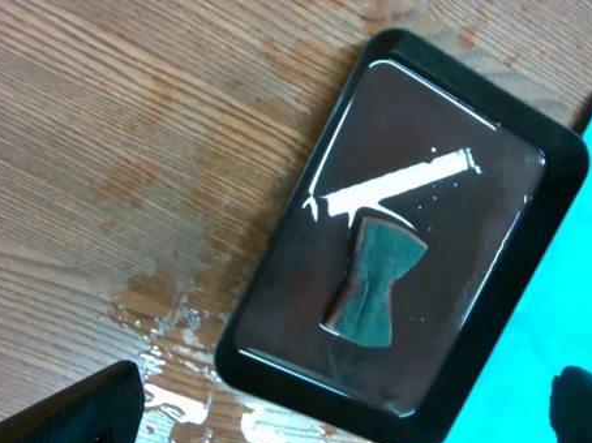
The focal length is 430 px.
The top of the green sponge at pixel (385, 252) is 1 inch above the table.
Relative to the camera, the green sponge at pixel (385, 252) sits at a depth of 12 inches.
